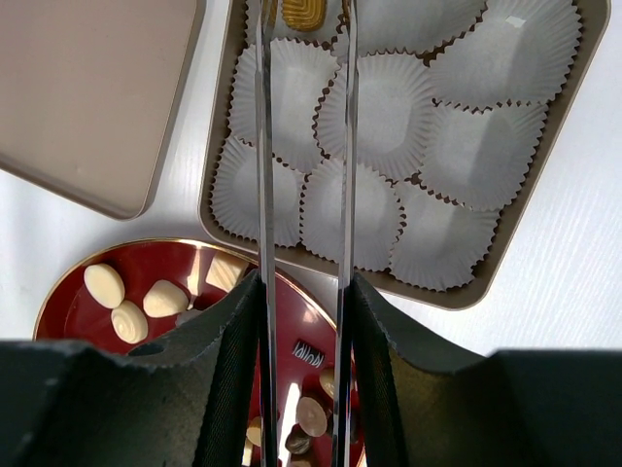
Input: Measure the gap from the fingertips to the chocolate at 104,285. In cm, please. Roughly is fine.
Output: 23cm.
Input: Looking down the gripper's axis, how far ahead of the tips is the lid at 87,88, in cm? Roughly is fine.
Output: 18cm.
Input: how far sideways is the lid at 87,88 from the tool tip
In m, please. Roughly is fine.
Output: Left 0.16m.
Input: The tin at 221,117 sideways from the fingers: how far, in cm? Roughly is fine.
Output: Left 5cm.
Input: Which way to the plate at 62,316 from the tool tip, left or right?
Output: Left.
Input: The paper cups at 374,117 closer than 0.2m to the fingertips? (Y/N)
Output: Y.
